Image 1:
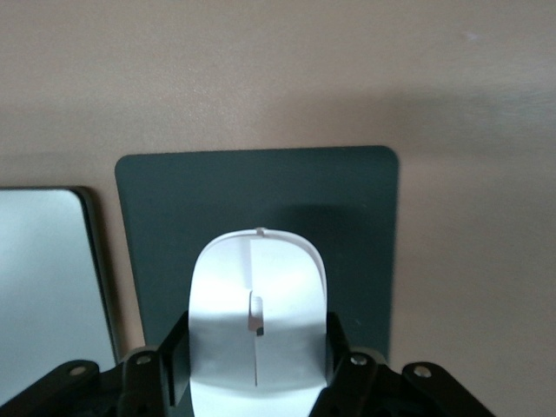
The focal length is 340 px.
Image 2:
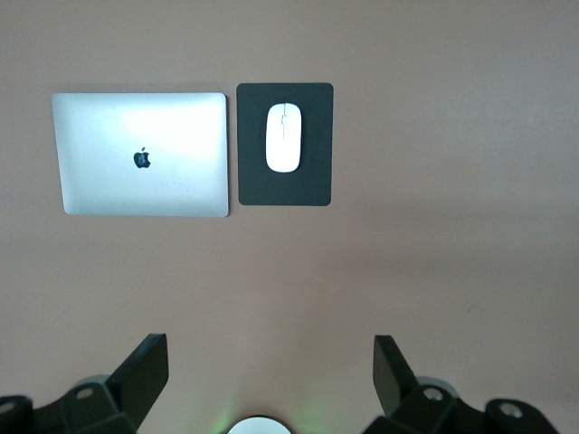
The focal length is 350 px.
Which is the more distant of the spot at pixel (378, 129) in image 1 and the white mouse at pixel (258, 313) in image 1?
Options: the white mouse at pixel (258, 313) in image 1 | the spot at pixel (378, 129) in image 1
the spot at pixel (378, 129) in image 1
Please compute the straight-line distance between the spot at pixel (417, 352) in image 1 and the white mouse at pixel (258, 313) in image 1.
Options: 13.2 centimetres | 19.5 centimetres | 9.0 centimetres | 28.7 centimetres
13.2 centimetres
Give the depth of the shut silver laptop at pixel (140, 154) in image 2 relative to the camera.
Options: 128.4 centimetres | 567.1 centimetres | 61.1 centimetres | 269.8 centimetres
61.1 centimetres
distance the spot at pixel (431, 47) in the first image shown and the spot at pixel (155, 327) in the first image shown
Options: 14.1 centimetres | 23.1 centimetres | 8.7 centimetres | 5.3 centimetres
23.1 centimetres
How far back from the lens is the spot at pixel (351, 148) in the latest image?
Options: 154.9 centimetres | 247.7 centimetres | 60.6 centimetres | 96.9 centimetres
60.6 centimetres
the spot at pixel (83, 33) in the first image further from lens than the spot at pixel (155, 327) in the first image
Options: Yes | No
No
